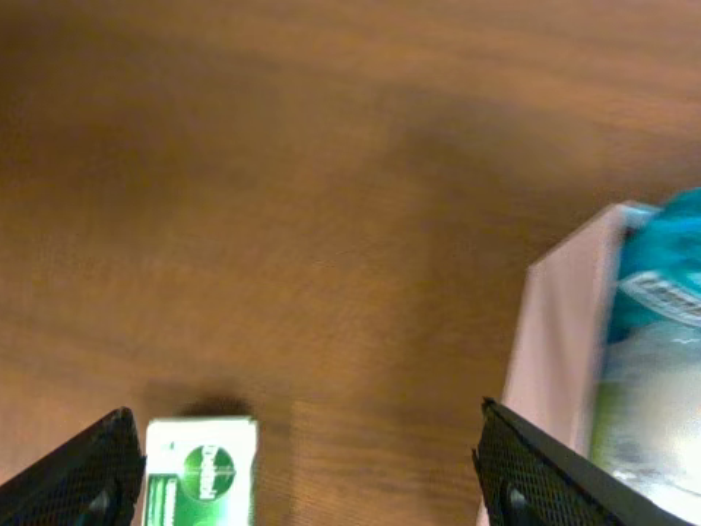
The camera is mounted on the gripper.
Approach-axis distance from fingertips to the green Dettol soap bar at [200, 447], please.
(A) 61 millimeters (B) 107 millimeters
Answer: B
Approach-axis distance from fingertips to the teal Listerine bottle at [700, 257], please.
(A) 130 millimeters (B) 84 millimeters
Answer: B
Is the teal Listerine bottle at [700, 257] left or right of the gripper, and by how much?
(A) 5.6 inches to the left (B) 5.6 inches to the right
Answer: B
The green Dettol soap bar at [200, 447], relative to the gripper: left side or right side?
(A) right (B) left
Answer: B
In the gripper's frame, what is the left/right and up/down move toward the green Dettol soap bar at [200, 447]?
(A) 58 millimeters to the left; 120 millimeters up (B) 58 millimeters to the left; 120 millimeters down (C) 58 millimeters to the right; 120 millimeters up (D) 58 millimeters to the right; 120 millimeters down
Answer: B
